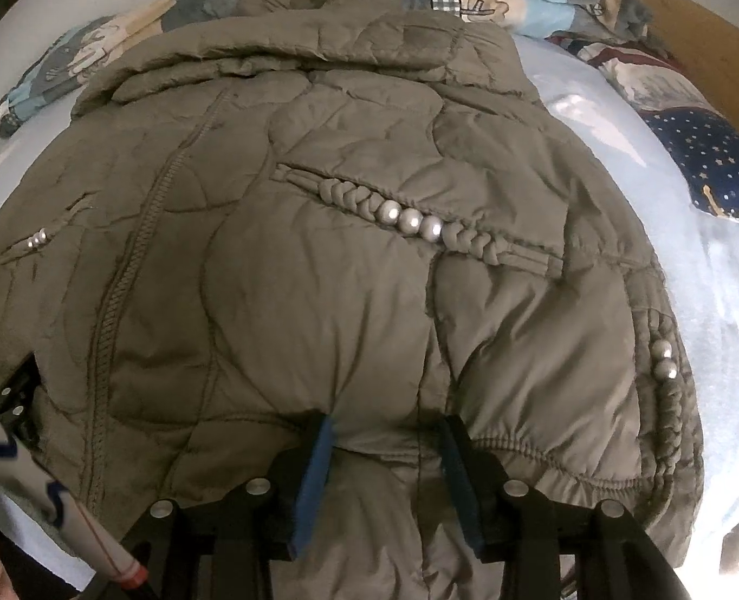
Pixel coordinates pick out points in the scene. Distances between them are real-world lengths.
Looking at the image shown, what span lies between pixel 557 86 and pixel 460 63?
0.816ft

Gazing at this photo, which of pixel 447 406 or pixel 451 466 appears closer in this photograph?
pixel 451 466

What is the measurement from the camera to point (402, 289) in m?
0.12

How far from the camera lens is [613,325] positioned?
11.3 centimetres

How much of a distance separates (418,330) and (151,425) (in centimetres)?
10.8

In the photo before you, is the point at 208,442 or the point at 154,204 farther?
the point at 154,204

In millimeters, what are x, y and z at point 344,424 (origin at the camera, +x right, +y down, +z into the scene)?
(-9, 42, 107)

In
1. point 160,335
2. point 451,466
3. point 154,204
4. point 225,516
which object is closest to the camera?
point 225,516

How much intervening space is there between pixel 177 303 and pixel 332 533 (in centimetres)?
10.3

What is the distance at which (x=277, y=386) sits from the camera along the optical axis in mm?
108

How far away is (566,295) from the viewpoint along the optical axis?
12.0 cm

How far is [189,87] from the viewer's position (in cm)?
22.2

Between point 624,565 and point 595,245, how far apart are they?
13.7 centimetres

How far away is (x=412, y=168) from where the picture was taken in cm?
15.0

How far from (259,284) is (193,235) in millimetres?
46

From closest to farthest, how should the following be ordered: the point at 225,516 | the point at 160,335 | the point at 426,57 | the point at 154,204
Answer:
the point at 225,516 < the point at 160,335 < the point at 154,204 < the point at 426,57

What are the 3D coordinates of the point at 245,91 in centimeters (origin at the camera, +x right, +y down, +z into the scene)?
(-9.5, -16.1, 20.5)

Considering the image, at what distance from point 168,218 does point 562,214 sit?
0.19 metres

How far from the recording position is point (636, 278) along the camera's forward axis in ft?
0.41

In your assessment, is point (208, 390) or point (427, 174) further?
point (427, 174)

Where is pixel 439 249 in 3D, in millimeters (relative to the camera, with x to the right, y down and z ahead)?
(29, -21, 136)

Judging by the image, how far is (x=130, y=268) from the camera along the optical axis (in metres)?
0.13

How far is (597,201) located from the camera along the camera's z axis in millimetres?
143
